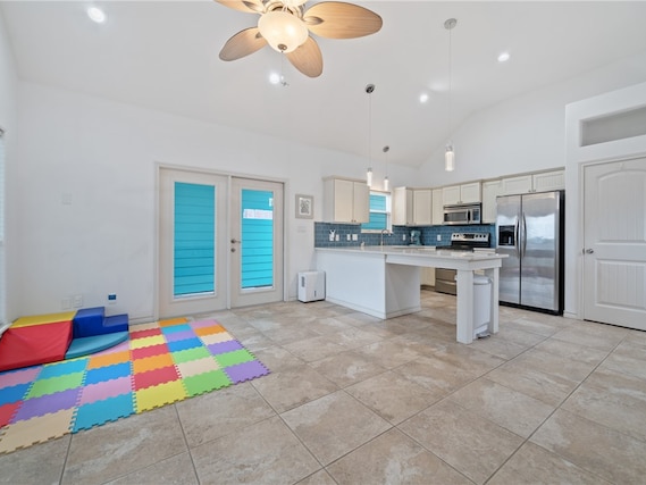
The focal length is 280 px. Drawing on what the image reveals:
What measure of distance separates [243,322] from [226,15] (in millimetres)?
3548

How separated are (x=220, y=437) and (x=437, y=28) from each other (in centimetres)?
469

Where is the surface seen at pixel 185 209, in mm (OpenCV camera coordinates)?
(-1985, -482, 4233)

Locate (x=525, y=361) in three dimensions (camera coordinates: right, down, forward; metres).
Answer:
(1.84, 1.08, 2.50)

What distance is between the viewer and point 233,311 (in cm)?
438

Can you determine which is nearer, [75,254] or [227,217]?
[75,254]

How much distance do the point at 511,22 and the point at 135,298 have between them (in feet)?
19.5

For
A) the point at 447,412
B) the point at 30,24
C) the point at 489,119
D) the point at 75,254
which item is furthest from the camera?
the point at 489,119

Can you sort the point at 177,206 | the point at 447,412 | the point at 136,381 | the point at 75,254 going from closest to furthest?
the point at 447,412 < the point at 136,381 < the point at 75,254 < the point at 177,206

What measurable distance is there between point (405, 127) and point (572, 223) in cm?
324

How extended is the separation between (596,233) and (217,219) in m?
5.31

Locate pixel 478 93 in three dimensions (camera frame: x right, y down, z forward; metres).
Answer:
(2.81, -2.68, 4.99)

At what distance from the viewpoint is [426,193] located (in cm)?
634

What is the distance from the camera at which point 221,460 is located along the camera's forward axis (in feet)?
4.86

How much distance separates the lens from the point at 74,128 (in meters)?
3.49

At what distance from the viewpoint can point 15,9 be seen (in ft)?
9.07

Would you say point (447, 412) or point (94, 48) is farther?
point (94, 48)

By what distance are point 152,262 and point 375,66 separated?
4123 millimetres

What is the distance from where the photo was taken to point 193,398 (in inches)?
81.8

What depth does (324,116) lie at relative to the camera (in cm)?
476

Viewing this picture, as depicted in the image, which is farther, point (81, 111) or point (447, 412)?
point (81, 111)

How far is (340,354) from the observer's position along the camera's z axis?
107 inches

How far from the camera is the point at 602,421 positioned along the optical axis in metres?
1.68
